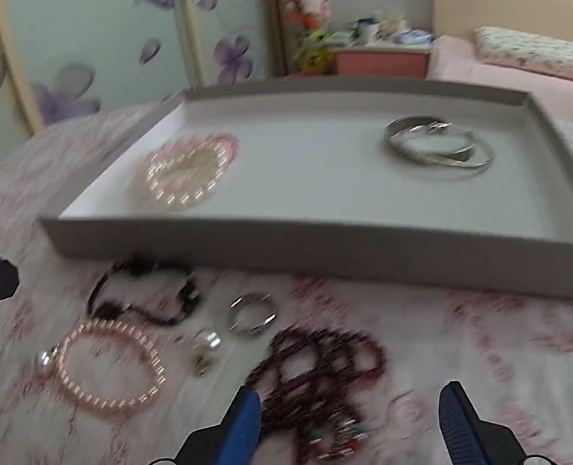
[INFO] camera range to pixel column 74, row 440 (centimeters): 13.4
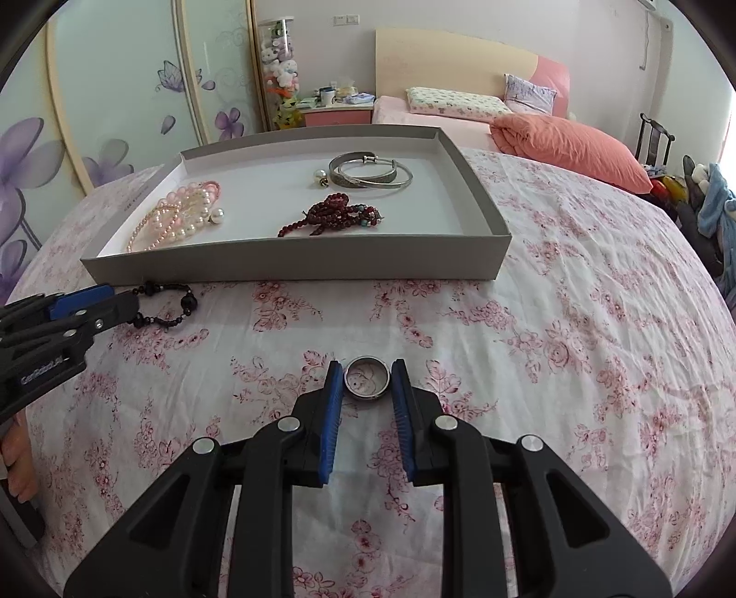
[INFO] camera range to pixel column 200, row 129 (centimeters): 113.1
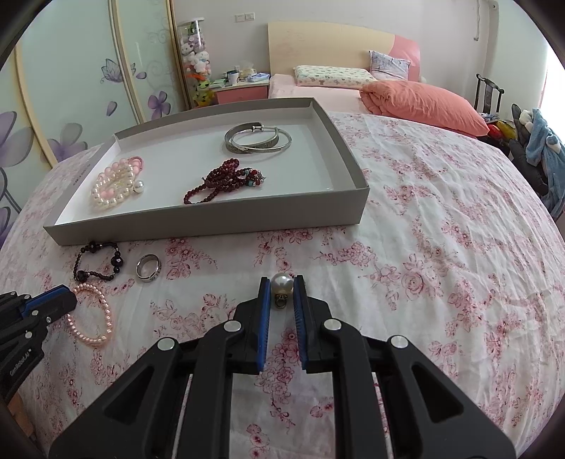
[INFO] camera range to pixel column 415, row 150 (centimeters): 22.6
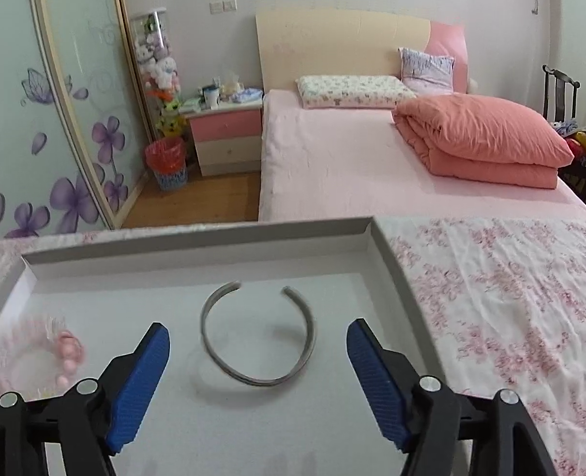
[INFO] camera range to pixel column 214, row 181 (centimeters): 182.9
